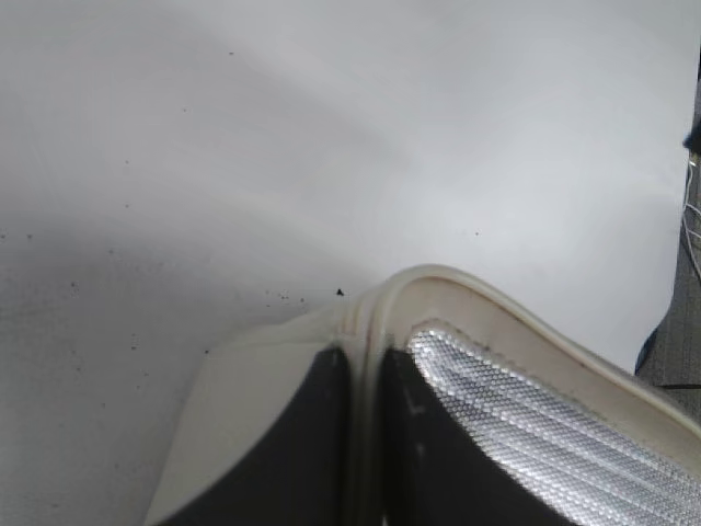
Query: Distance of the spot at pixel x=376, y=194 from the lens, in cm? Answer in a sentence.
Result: The depth of the spot at pixel x=376, y=194 is 28.5 cm.
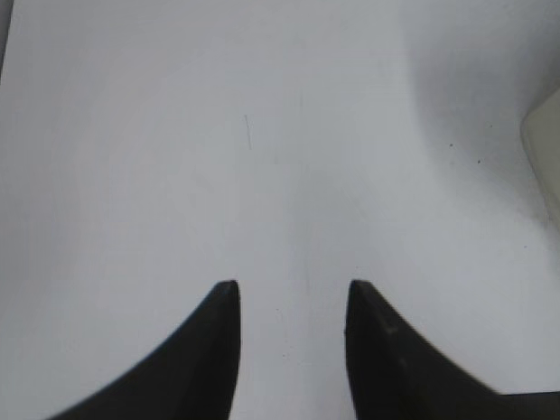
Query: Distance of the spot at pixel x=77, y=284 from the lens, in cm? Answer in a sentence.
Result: The depth of the spot at pixel x=77, y=284 is 38.4 cm.
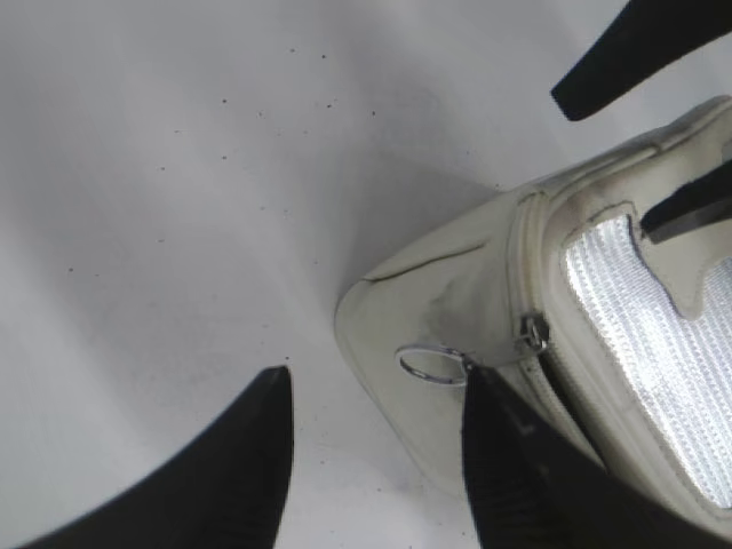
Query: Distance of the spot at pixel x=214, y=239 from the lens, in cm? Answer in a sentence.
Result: The depth of the spot at pixel x=214, y=239 is 27.1 cm.
